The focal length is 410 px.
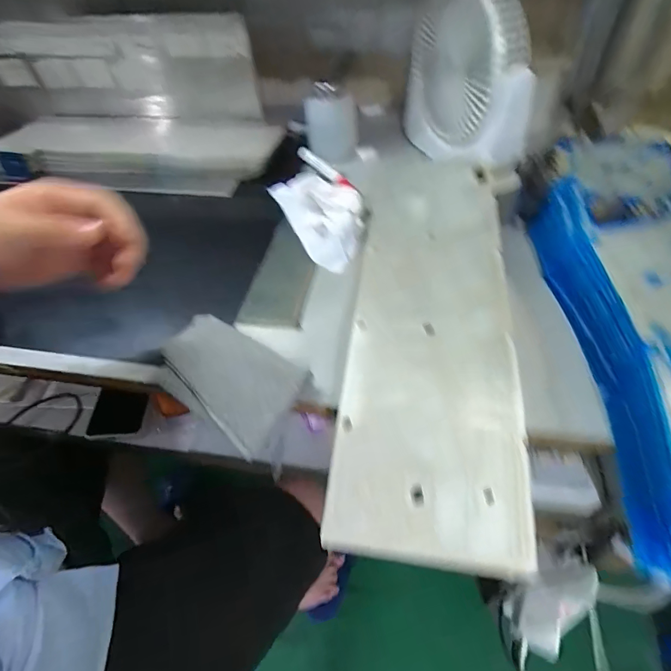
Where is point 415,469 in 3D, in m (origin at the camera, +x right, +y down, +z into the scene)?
(0.051, 0.086, 0.265)

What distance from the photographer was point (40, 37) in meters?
0.60

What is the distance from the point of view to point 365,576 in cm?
101.1

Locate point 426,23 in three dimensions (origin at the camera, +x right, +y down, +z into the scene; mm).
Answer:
(113, -385, 511)

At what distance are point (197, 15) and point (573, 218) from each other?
548mm

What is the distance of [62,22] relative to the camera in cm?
57.1

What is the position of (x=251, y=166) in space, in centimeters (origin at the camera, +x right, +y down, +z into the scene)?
(-12.0, -24.2, 59.4)

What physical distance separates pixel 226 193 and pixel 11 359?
328 mm

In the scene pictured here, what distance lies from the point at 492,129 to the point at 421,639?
97.9 centimetres

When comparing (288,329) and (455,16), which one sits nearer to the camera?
(288,329)

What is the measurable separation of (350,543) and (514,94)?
0.50m

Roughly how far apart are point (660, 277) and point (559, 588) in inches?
15.99

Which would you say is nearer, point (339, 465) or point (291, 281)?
point (339, 465)

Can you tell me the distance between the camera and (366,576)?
1.01 m

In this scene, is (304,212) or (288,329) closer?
(288,329)

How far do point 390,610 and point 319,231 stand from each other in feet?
2.93

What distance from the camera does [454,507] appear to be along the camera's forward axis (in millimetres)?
250

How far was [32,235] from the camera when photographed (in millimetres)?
283

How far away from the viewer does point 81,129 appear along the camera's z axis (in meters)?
0.67

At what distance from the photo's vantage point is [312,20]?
31.22 inches

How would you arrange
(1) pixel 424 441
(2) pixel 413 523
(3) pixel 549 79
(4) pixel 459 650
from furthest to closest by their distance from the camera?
(4) pixel 459 650 → (3) pixel 549 79 → (1) pixel 424 441 → (2) pixel 413 523

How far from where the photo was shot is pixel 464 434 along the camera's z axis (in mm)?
279

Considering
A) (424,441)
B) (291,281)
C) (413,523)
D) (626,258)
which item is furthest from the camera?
(291,281)
